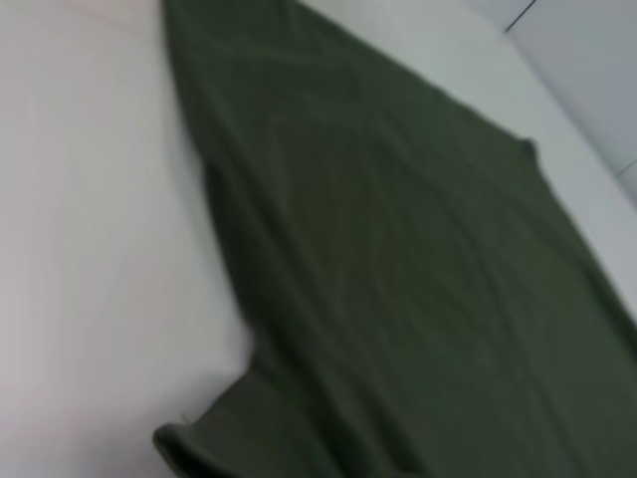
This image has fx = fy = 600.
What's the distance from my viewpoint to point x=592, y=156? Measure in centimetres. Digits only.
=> 101.9
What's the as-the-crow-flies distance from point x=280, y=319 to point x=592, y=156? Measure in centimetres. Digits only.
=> 90.1
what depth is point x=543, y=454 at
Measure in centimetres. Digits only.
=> 35.5
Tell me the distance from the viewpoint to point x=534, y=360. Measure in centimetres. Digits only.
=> 42.3
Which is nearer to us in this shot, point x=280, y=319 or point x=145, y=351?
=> point x=145, y=351
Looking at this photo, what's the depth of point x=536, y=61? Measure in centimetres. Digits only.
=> 119.7
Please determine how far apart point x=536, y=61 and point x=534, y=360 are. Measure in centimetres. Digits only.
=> 93.3
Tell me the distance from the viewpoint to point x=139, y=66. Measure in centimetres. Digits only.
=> 36.0
